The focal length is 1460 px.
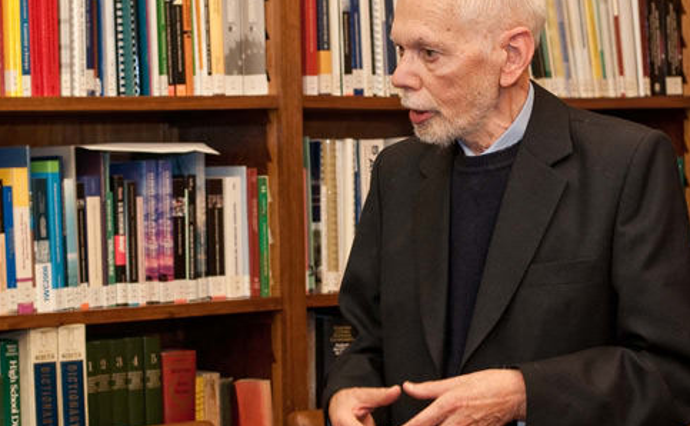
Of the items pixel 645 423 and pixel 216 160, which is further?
pixel 216 160

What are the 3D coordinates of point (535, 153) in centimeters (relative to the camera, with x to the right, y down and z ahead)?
(28, -9, 220)

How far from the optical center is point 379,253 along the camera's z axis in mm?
2416

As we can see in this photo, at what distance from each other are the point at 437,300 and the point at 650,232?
13.4 inches

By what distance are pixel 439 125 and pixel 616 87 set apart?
169 centimetres

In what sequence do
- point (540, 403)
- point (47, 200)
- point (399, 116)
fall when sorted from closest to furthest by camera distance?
point (540, 403) → point (47, 200) → point (399, 116)

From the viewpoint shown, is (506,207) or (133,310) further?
(133,310)

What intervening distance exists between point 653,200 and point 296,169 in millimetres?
1308

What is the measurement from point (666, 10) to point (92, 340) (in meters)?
1.76

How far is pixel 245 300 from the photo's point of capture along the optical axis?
3275 mm

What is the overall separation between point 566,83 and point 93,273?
136 cm

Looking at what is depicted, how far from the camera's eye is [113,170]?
3.22 meters

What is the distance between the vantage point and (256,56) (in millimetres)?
3311

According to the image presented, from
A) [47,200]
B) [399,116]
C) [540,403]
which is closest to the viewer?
[540,403]

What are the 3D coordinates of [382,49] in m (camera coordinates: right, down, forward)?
(0.09, -0.39, 3.49)

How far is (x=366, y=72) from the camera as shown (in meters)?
3.45

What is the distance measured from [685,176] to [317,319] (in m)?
1.10

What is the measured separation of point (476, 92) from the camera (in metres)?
2.24

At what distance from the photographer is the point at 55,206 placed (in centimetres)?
308

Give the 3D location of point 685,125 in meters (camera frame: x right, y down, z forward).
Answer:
(0.90, -0.23, 3.90)

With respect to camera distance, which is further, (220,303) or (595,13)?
(595,13)

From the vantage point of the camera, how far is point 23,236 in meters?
3.03

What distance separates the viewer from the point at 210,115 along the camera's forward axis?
3467 millimetres
